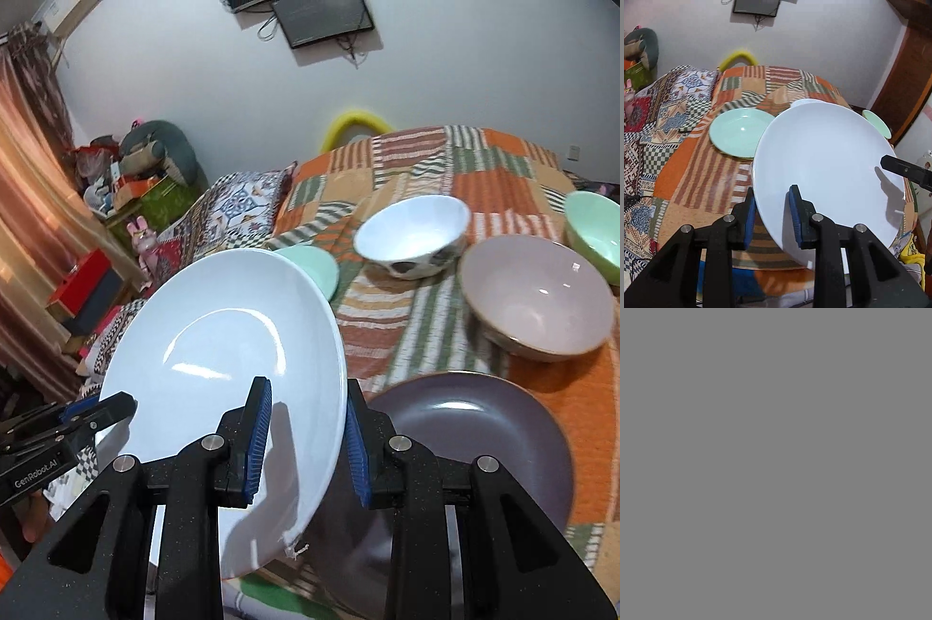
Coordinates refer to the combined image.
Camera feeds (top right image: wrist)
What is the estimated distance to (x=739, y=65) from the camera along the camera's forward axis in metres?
1.23

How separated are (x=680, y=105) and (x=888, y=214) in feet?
2.25

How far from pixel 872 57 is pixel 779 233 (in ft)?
7.61

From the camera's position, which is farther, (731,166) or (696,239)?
(731,166)

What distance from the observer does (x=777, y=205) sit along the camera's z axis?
0.361 feet

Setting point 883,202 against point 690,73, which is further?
point 690,73

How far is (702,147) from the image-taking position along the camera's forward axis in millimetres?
303

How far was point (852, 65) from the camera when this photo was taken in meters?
1.47

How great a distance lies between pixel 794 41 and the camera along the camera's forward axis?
45.41 inches

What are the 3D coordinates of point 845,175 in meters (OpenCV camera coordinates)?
(0.076, 0.024, 0.150)

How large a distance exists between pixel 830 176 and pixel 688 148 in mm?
320

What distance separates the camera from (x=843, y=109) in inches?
6.73

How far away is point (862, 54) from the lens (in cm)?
134.1

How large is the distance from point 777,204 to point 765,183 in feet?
0.07

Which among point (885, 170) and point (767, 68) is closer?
point (885, 170)

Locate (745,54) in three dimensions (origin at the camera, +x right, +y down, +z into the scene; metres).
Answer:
(-0.313, -0.957, 1.144)

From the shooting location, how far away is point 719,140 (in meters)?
0.31
